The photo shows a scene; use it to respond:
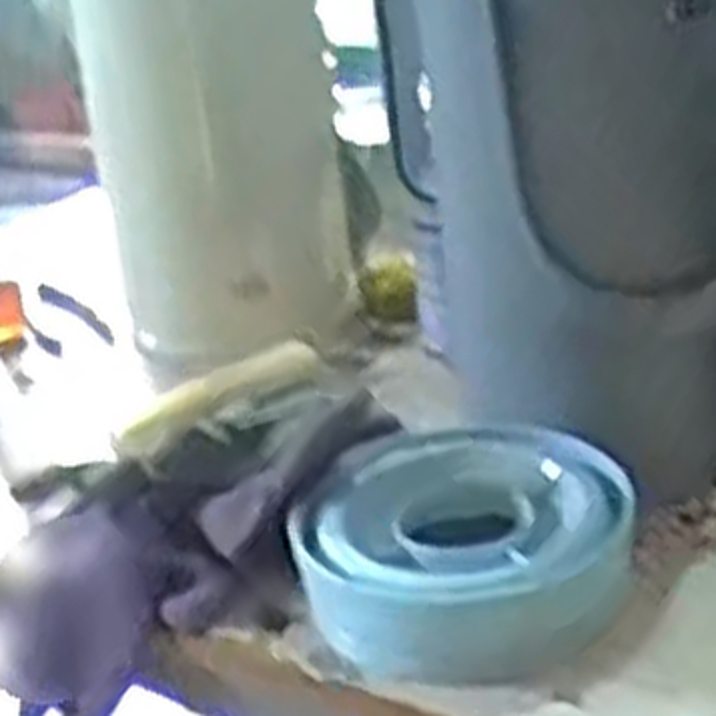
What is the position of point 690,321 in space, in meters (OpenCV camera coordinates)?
(0.173, -0.019, 0.817)

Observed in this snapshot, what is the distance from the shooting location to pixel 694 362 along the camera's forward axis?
0.825 meters

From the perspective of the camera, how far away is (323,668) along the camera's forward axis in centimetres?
73.0

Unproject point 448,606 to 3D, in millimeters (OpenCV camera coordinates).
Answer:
(40, 109, 696)

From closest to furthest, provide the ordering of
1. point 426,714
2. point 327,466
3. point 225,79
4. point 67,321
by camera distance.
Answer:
point 426,714 → point 327,466 → point 225,79 → point 67,321

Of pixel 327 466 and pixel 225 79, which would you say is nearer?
pixel 327 466

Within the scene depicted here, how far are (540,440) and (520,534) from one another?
0.060 meters

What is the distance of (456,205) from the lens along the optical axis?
80.9 centimetres

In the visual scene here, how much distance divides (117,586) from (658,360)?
0.291 m

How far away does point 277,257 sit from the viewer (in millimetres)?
998

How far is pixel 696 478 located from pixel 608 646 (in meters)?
0.162

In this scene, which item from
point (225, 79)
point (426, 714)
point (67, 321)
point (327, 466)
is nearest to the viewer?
point (426, 714)

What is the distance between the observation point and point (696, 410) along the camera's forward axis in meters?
0.829

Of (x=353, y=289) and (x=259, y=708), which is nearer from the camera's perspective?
(x=259, y=708)

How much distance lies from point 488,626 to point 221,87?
40.1 centimetres

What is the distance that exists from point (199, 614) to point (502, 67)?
0.954 ft

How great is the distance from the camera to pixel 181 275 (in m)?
1.024

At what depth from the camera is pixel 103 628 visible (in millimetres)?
763

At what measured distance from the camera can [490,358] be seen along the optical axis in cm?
83.2

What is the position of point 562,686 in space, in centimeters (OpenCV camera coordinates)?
(8.8, 14.1, 67.9)

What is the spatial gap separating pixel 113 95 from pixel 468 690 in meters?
0.473

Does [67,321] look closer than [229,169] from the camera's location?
No

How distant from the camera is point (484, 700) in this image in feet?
2.221
